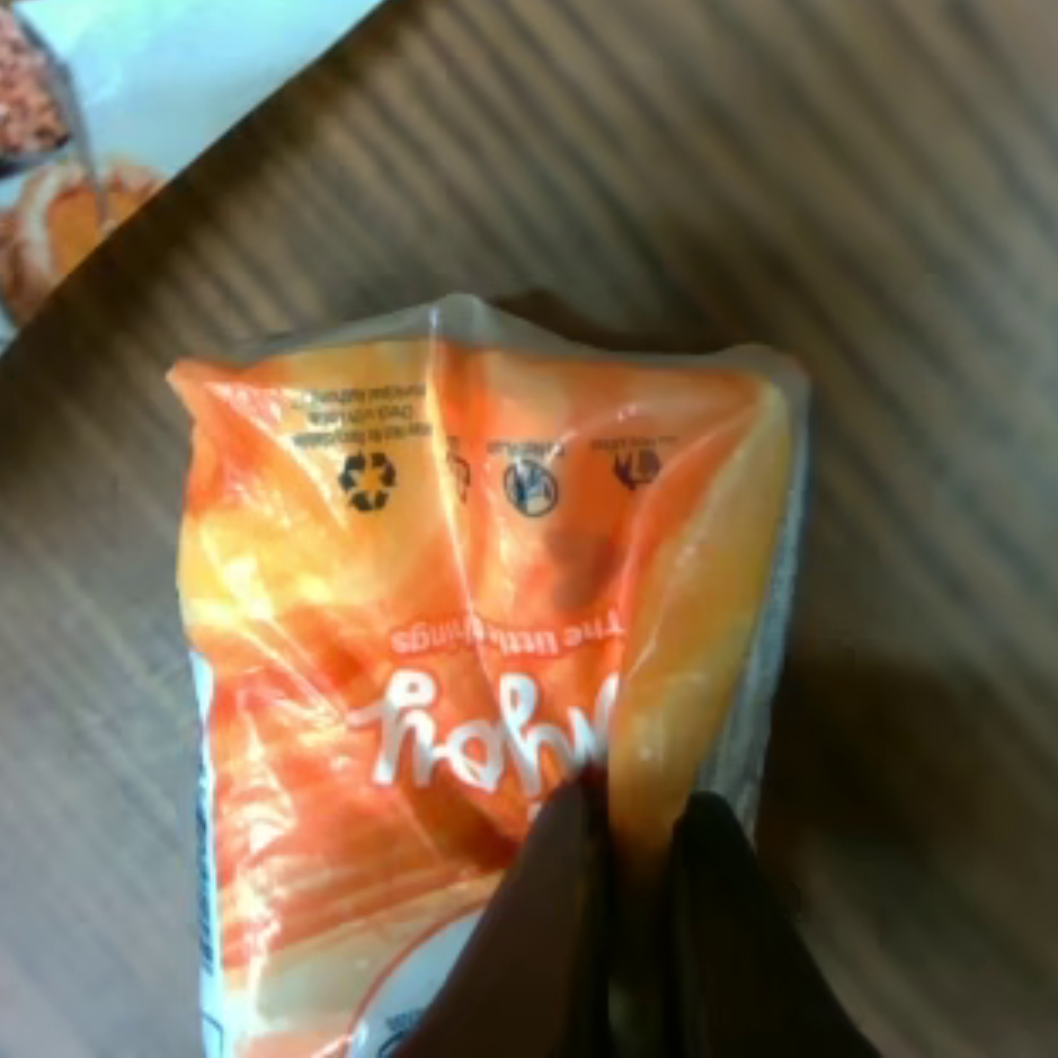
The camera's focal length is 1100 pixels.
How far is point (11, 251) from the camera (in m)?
0.088
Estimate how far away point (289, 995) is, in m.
0.091
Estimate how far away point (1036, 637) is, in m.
0.103
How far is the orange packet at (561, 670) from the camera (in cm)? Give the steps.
Real span ≈ 4.9 cm
Opposite edges: (198, 687), (779, 660)
Apparent span = √((779 - 198)² + (687 - 660)²) = 582 px
Depth = focal length · real span / apparent span = 1100 · 4.9 / 582 = 9.3 cm
